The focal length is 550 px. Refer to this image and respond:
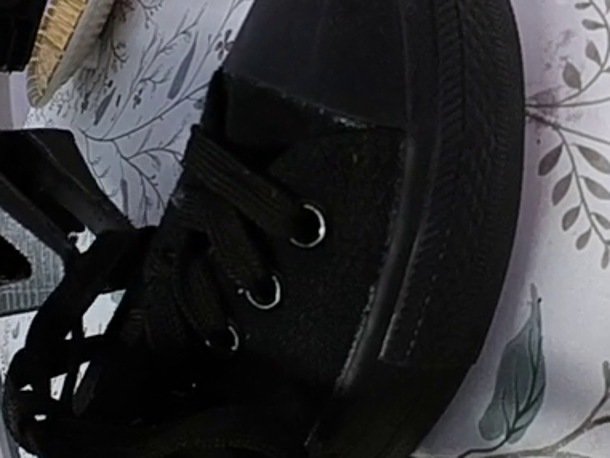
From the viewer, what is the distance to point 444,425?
11.2 centimetres

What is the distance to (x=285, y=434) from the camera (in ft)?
0.32

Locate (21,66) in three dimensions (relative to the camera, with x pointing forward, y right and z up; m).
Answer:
(0.178, -0.105, 0.059)

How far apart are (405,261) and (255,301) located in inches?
1.26

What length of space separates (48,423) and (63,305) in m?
0.04

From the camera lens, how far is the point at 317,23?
10.0 centimetres

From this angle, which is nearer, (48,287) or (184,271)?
(184,271)

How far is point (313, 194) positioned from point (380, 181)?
14 millimetres

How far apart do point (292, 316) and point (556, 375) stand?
53mm

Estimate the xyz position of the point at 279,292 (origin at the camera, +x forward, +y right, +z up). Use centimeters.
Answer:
(10.3, -0.5, -1.2)

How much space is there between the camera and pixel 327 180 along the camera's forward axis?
0.10 meters

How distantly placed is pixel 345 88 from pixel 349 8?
0.02 meters

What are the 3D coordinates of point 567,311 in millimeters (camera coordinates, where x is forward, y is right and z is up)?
(97, 51, -16)

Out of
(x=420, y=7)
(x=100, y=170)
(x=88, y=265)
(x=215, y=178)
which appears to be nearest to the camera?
(x=420, y=7)

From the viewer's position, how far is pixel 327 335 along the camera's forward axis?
0.10 m

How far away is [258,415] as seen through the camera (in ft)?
0.33

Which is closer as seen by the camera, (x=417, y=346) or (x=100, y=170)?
(x=417, y=346)

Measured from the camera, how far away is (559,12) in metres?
0.11

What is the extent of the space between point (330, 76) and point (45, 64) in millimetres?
416

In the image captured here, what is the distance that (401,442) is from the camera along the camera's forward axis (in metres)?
0.11

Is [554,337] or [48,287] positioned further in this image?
[48,287]

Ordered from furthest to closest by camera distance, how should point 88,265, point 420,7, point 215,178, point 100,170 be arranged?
point 100,170
point 88,265
point 215,178
point 420,7

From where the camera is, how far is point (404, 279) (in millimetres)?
91
